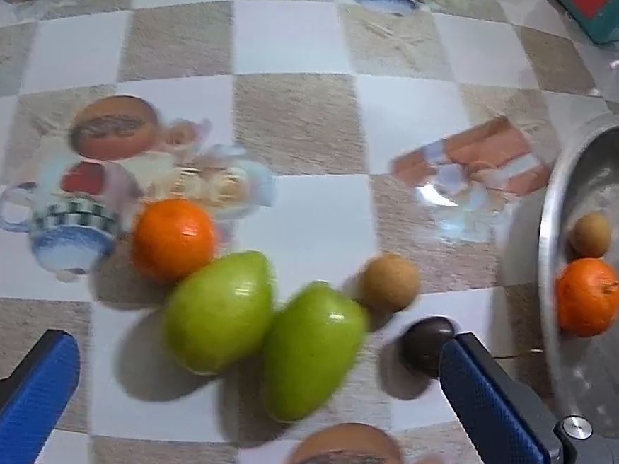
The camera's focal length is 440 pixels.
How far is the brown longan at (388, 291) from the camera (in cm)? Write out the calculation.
True span ≈ 2.6 cm
Opposite edges: (386, 314), (394, 253)
Apparent span = √((394 - 386)² + (314 - 253)²) = 62 px
Depth = focal length × true span / apparent span = 440 × 2.6 / 62 = 18.5 cm
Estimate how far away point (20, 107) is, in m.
0.229
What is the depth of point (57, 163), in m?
0.215
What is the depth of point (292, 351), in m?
0.150
